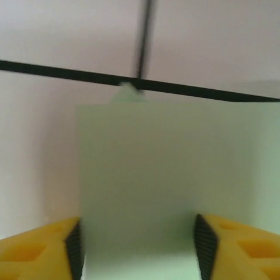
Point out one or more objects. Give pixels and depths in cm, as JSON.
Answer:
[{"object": "green paper", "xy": [183, 175], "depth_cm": 9.9}]

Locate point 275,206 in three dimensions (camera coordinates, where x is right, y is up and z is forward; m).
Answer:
(0.063, -0.031, 0.107)

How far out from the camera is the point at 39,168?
96 millimetres

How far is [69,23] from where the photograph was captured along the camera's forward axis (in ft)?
0.28

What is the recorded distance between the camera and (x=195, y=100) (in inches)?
3.75

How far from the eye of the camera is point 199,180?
10.0 centimetres

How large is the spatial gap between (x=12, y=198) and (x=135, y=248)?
58 mm

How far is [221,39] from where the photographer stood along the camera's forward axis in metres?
0.09

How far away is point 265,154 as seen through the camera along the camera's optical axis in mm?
102

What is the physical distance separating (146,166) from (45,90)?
0.166ft

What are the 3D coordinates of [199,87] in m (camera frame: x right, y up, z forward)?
(0.024, 0.021, 0.094)

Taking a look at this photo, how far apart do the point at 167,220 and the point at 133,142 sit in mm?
38

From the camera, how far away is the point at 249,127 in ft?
0.33

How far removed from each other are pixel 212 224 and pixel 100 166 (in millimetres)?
48

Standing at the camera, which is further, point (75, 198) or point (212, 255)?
point (75, 198)

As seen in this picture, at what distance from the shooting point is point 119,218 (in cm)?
10.0

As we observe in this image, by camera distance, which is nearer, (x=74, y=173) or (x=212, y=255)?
(x=212, y=255)
